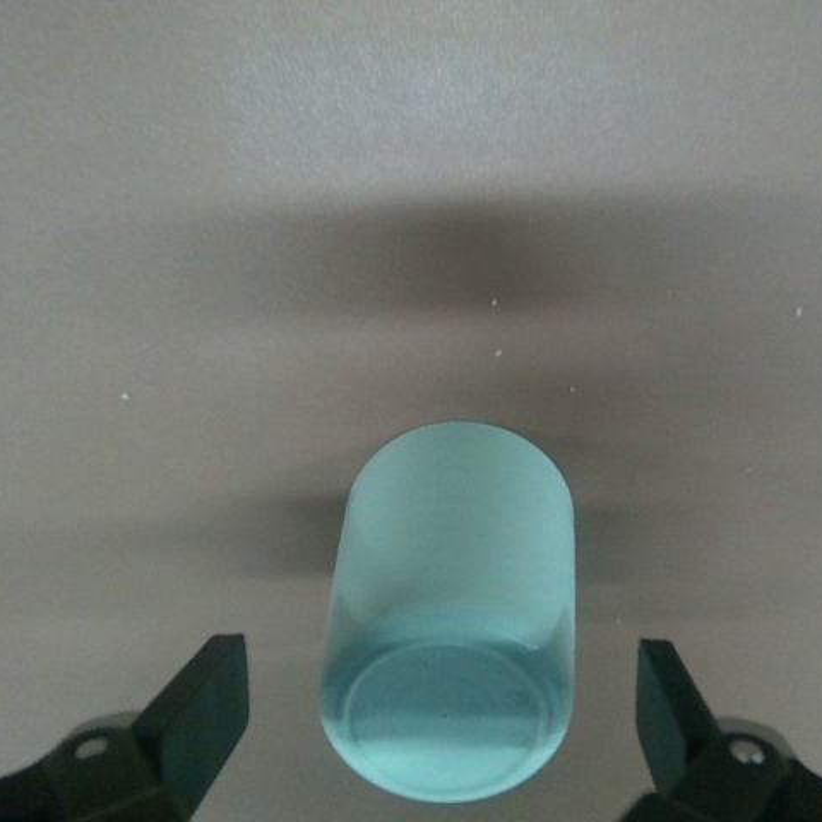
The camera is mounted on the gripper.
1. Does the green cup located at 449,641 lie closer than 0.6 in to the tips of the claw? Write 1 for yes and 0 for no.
0
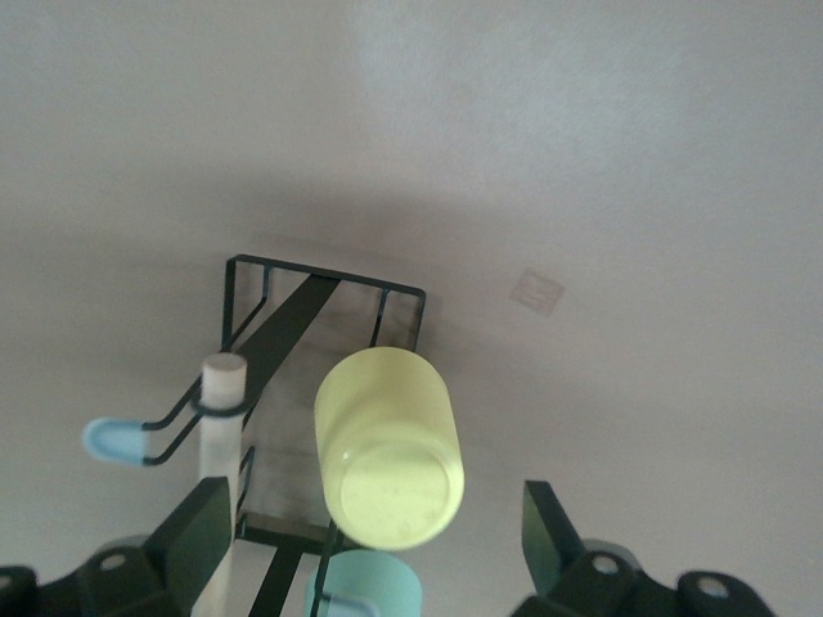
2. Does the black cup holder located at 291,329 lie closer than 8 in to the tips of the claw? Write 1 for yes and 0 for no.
1
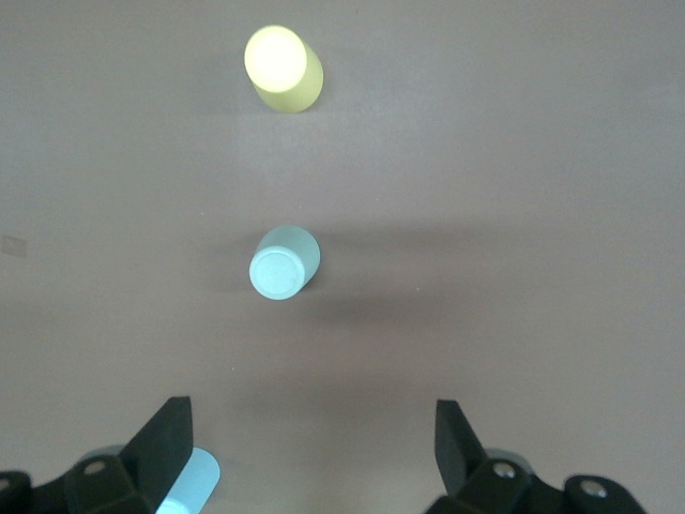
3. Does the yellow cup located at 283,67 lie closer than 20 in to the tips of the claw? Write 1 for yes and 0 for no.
1
